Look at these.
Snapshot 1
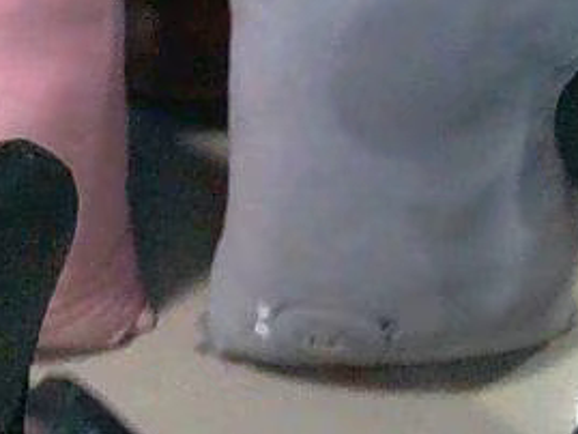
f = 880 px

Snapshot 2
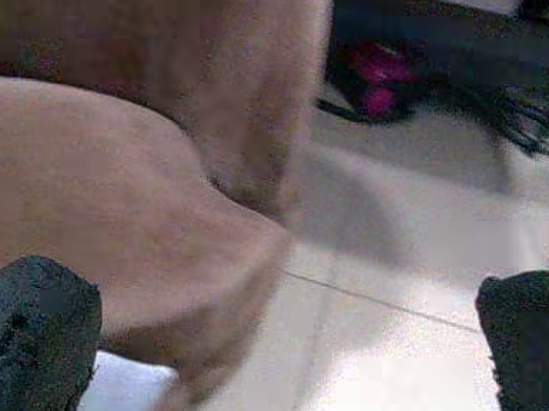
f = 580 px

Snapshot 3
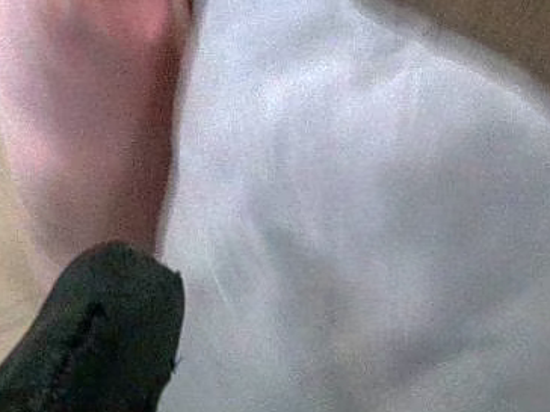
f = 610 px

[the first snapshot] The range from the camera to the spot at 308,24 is 44.0 centimeters.
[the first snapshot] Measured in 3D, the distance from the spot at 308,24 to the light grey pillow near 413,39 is 5.4 centimeters.
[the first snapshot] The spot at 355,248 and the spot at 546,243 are 11.8 centimeters apart.
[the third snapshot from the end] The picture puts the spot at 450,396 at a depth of 65.3 centimeters.
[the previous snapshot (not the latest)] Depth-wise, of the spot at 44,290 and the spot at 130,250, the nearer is the spot at 44,290.
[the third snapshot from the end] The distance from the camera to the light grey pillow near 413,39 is 42.8 centimeters.
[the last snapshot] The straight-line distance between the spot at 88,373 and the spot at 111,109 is 27.8 centimeters.
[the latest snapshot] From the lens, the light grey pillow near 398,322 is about 17.0 centimeters away.
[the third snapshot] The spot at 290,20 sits 20.6 centimeters from the camera.
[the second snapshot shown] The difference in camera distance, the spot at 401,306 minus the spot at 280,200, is 41.3 centimeters.
